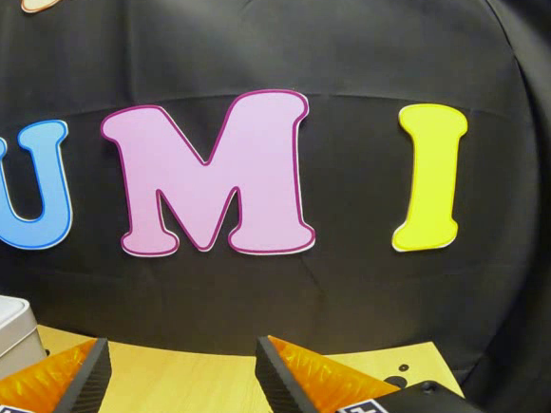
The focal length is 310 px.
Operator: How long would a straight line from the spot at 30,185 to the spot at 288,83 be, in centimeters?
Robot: 64.5 cm
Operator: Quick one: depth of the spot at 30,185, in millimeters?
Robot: 550 mm
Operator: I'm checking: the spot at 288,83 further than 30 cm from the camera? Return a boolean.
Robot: true
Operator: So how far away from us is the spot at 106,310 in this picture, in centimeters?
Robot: 64.7 cm
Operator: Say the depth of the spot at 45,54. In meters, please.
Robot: 0.471 m
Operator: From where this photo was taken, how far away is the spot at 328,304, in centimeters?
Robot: 64.7 cm
